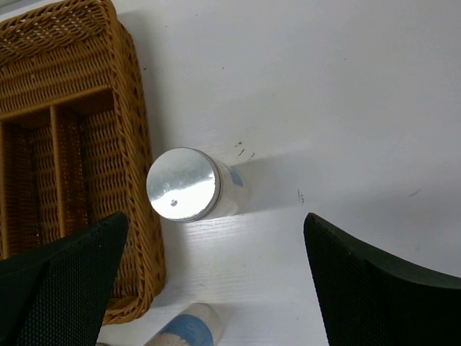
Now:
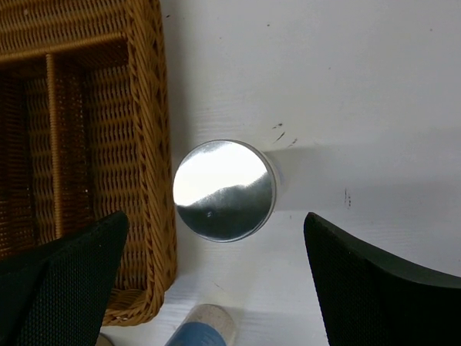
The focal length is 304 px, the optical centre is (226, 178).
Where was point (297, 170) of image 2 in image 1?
[258, 178]
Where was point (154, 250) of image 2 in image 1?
[143, 253]
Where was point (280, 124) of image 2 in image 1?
[240, 142]
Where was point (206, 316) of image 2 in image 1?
[192, 309]
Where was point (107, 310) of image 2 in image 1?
[107, 310]
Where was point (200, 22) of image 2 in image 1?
[170, 71]
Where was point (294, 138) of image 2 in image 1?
[252, 152]
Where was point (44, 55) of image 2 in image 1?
[48, 107]
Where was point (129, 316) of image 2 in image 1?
[125, 313]
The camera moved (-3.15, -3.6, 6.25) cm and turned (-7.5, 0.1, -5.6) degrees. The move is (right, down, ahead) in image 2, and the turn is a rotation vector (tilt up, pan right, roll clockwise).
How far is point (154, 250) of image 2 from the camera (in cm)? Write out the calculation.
Match in image 1: (143, 253)
Lens distortion: small
With the camera's turn undone = (143, 253) rotated by (7.5, -0.1, 5.6) degrees = (139, 204)
Shift in y = 204 − 250 = -46 px
Pixels from centre = 204 − 178 = 26 px
Depth = (focal length × move down − pixels from centre × move ahead) ÷ shift = (304 × (-3.6) − 26 × 6.25) ÷ (-46) = (-1094.4 − 162.5) ÷ (-46) = -1256.9 ÷ (-46) = 27.3 cm
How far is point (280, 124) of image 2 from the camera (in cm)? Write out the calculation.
Match in image 1: (240, 142)
Lens distortion: small
With the camera's turn undone = (240, 142) rotated by (7.5, -0.1, 5.6) degrees = (245, 102)
Shift in x = 245 − 280 = -35 px
Pixels from centre = 245 − 226 = 19 px
Depth = (focal length × move right − pixels from centre × move ahead) ÷ shift = (304 × (-3.15) − 19 × 6.25) ÷ (-35) = (-957.6 − 118.75) ÷ (-35) = -1076.35 ÷ (-35) = 30.8 cm
